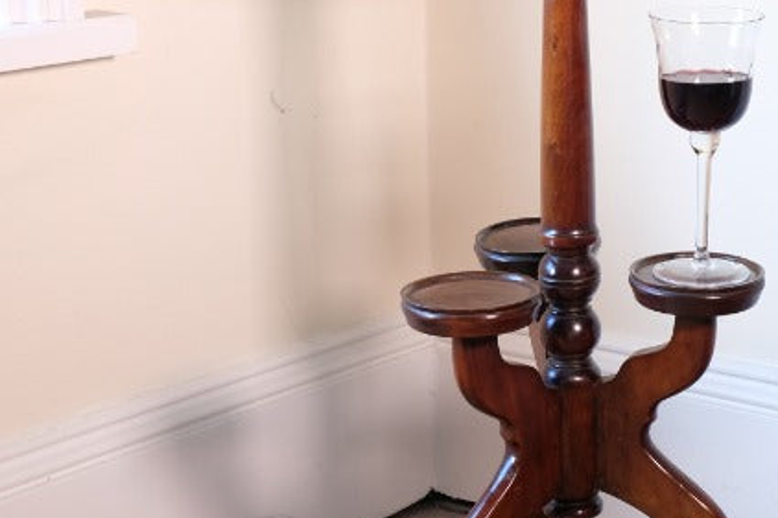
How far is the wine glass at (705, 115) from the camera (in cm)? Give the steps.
Edge pixels: (708, 10), (708, 292)
Actual size ≈ 25.7 cm
Apparent size = 292 - 10 = 282 px
Focal length ≈ 1950 px
Depth = focal length × actual size / apparent size = 1950 × 25.7 / 282 = 177.7 cm
